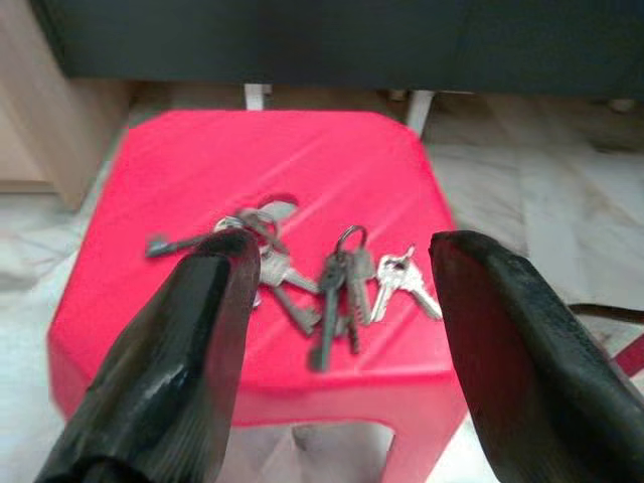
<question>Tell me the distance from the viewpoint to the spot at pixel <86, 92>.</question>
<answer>Roughly 88.2 cm.</answer>
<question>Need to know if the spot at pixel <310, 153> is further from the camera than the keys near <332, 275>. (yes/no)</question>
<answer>Yes.</answer>
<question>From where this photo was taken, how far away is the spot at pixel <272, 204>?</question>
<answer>Roughly 29.2 cm.</answer>
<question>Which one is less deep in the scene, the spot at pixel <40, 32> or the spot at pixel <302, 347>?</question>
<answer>The spot at pixel <302, 347>.</answer>
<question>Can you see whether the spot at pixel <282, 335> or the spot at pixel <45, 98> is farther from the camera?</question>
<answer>The spot at pixel <45, 98>.</answer>
